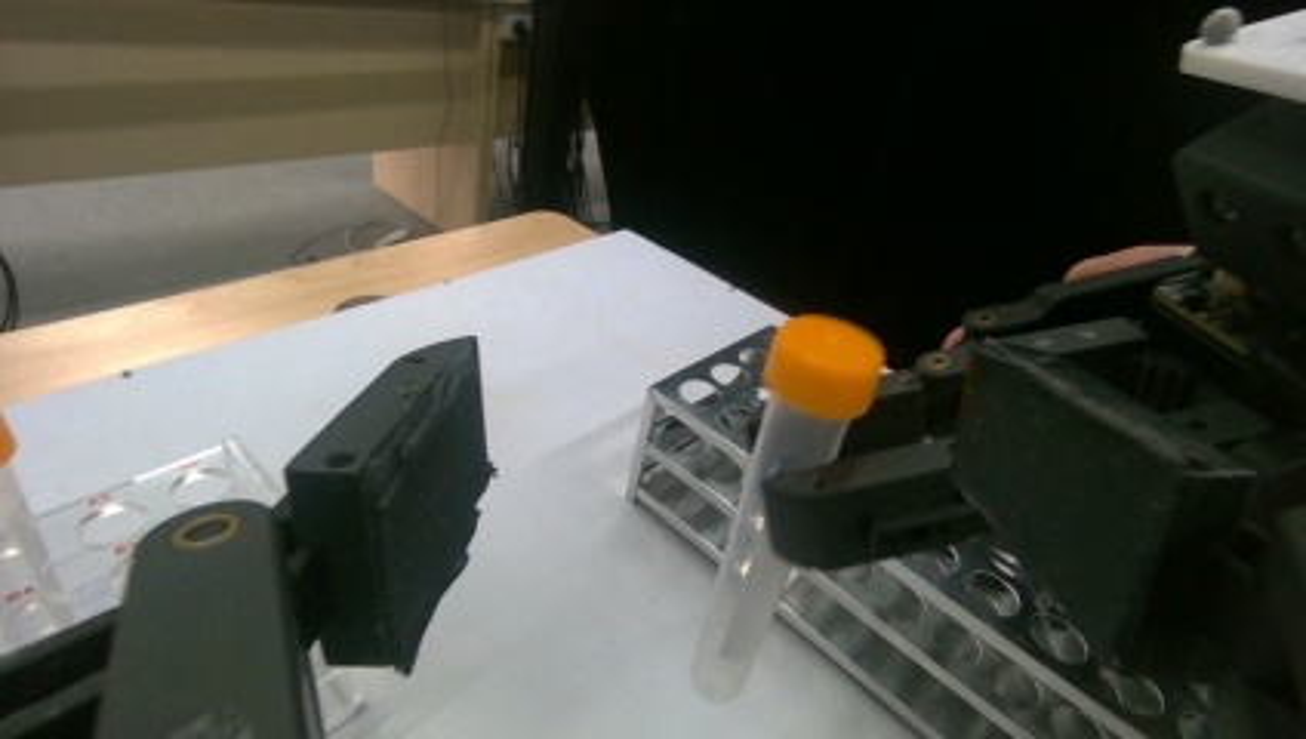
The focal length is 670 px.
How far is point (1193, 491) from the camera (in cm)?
6.3
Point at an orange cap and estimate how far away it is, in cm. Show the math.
Location: (827, 355)
Edges: (771, 349), (876, 384)
Apparent span = √((876 − 771)² + (384 − 349)²) = 111 px
Physical span ≈ 2.0 cm
Depth = focal length × physical span / apparent span = 670 × 2.0 / 111 = 12.1 cm
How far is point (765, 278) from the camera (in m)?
1.301
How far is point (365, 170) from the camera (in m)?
2.369
